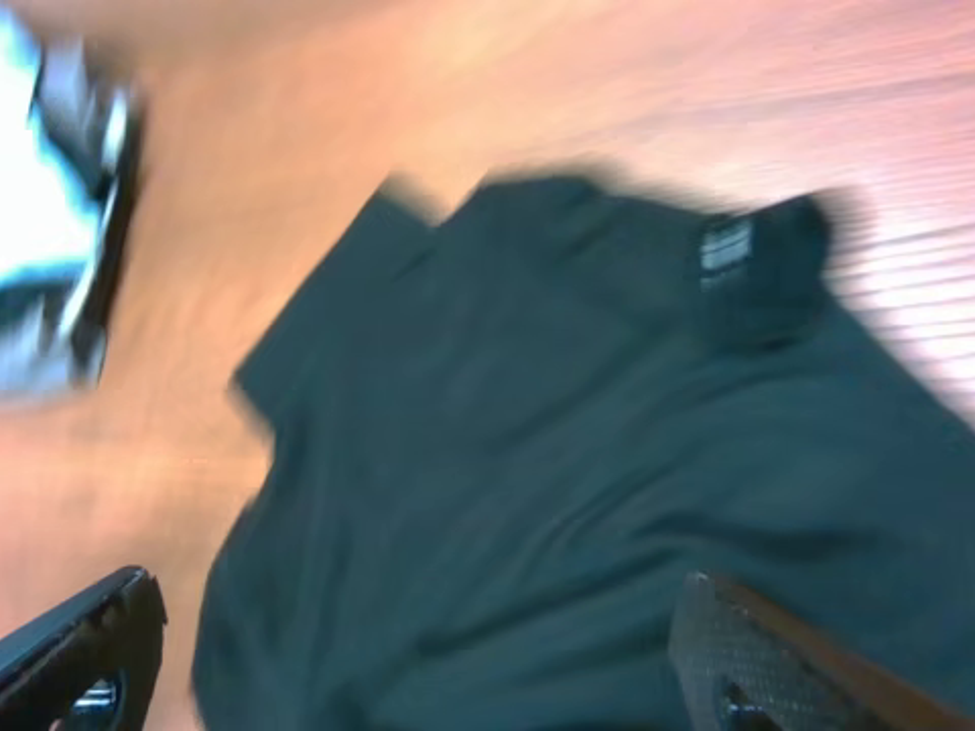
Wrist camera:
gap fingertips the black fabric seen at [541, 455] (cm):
32.5
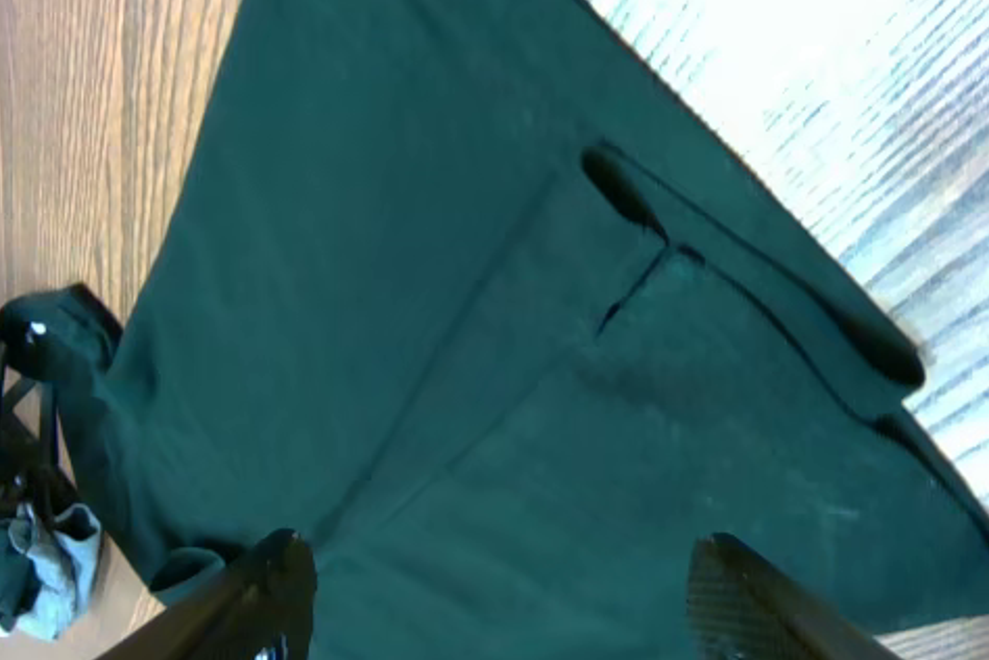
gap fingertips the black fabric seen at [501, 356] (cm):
17.2
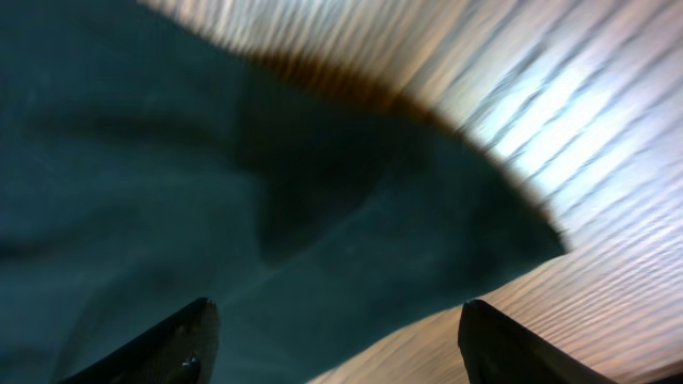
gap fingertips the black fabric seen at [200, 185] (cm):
7.8
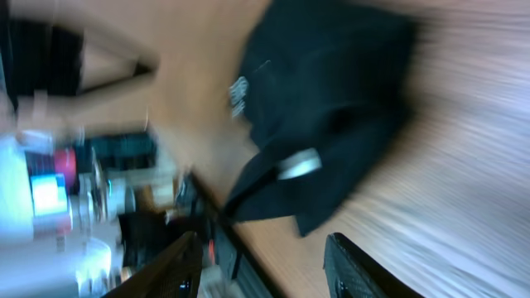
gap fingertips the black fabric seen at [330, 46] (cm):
17.2
